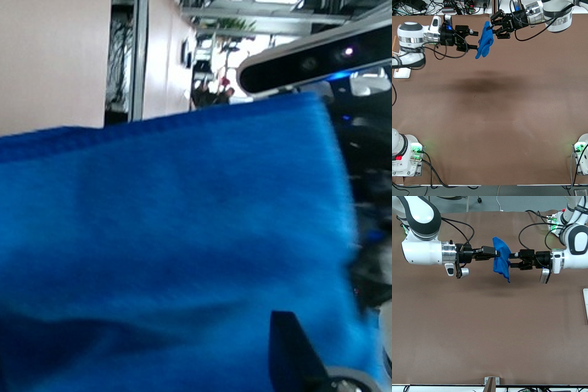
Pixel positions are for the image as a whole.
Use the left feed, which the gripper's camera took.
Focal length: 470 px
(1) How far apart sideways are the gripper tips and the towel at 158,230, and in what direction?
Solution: Right by 0.9 cm.
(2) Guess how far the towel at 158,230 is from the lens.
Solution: Approximately 16.3 cm.
